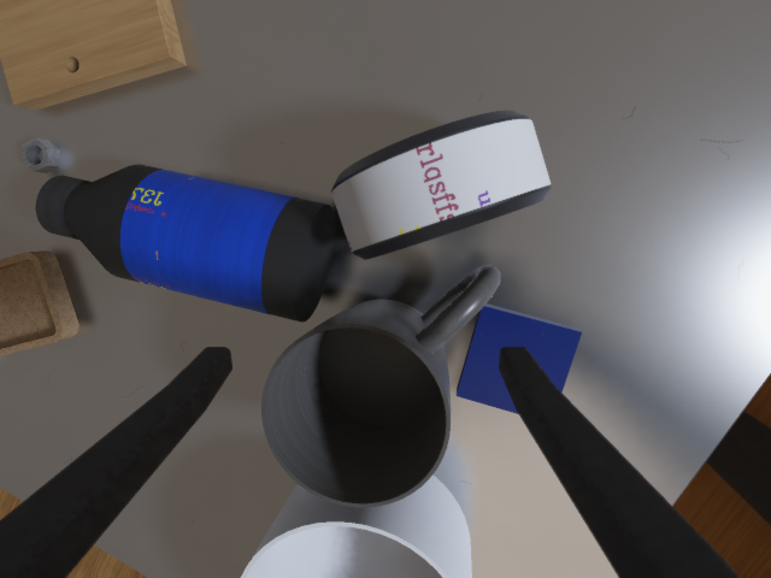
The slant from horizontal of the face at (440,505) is 90°.
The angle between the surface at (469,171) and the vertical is 73°.
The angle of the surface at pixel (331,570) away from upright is 90°.
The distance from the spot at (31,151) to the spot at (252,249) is 167 mm.
